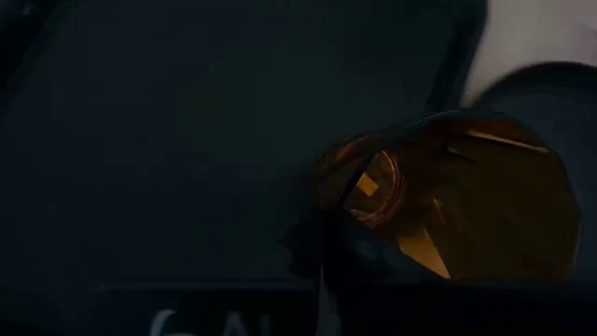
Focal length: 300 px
point (193, 84) / the cup @ (340, 202) distance (mm)	189
distance point (116, 149) to point (403, 263) (mm)	234
depth to the cup @ (340, 202) (mm)	103
lens-to-point (68, 187) distance (mm)	222
closest to lens, point (32, 103) or point (403, 263)	point (403, 263)
real distance point (208, 49) to point (32, 103) (mm)	136
viewer distance to point (116, 149) (mm)	229
